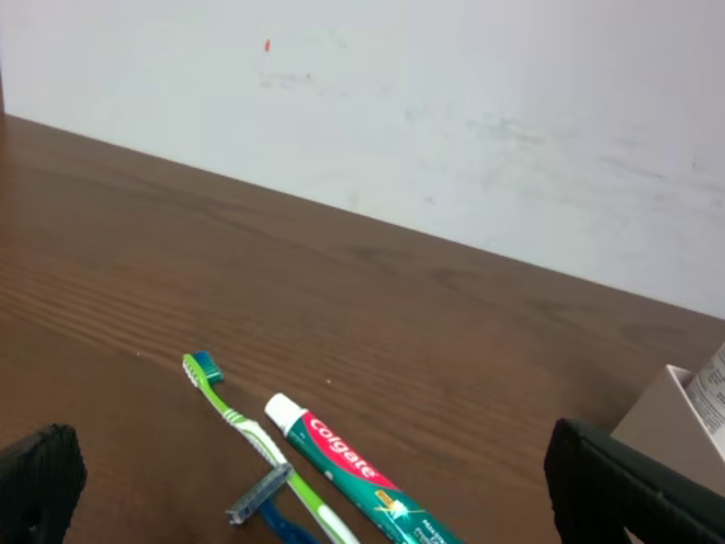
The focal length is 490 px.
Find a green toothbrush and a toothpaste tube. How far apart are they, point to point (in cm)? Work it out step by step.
Green toothbrush: at (203, 370), depth: about 32.7 cm
Toothpaste tube: at (357, 484), depth: about 26.9 cm
Offset in the image plane: about 10.9 cm
Depth offset = 32.7 - 26.9 = 5.8 cm
Straight-line distance = sqrt(offset in the image plane^2 + depth offset^2) = sqrt(10.9^2 + 5.8^2) = 12.3 cm
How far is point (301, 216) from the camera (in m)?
0.587
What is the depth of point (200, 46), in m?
0.571
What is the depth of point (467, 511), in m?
0.288
